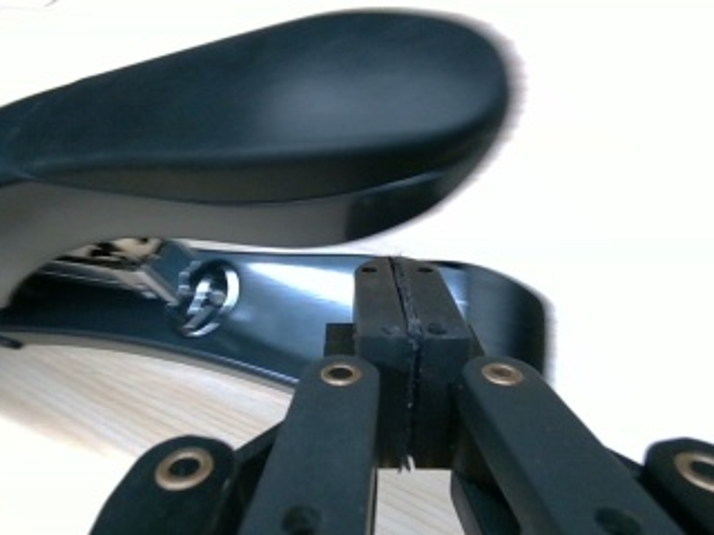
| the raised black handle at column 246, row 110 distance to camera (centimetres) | 7.9 |
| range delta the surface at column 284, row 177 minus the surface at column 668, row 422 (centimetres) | -4.6 |
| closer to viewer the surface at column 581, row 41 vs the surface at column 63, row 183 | surface at column 63, row 183 |
